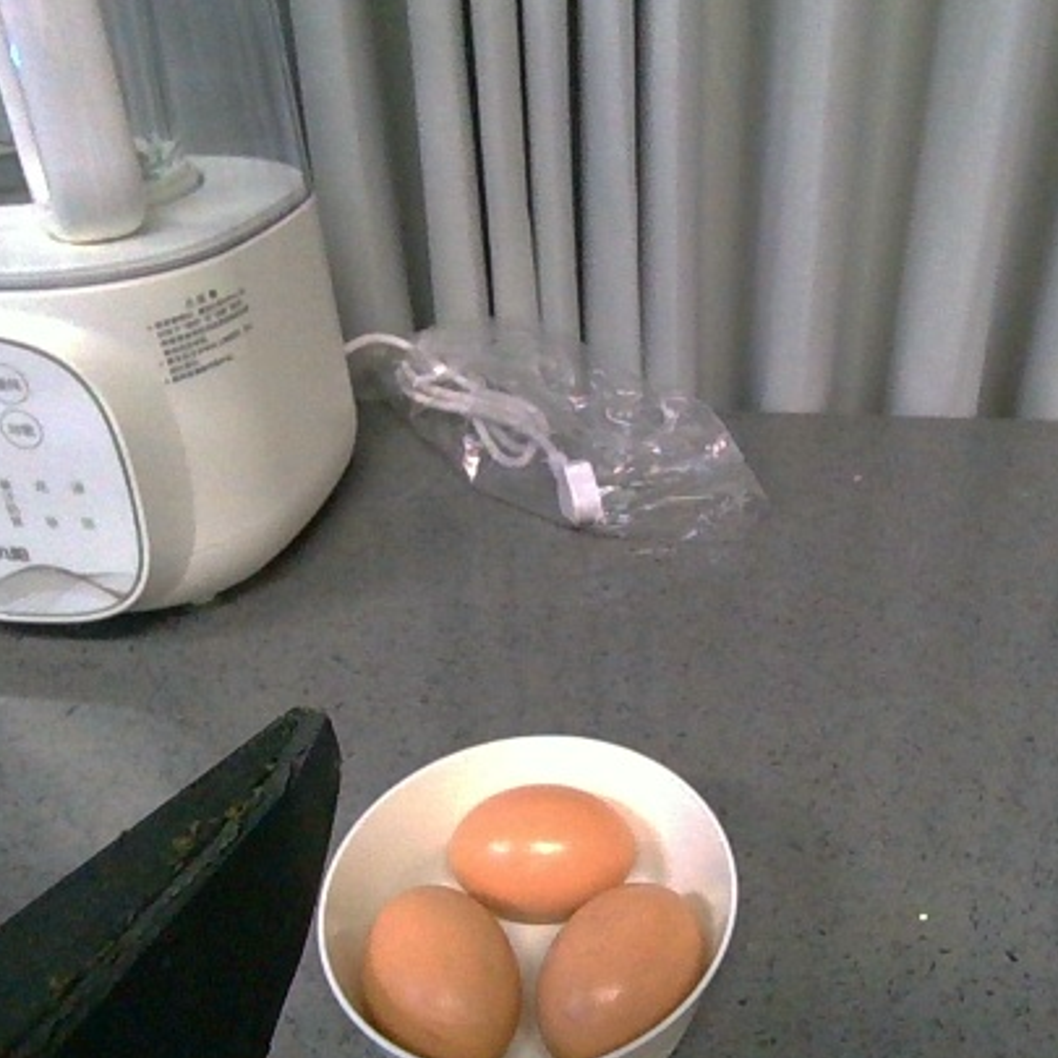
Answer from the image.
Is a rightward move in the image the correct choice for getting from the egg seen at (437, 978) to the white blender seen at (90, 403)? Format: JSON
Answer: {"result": "no"}
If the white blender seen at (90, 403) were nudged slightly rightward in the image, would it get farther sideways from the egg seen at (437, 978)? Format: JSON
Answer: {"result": "no"}
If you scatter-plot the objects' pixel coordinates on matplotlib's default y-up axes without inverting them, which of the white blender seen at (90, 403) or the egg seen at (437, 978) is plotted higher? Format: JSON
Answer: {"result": "the egg"}
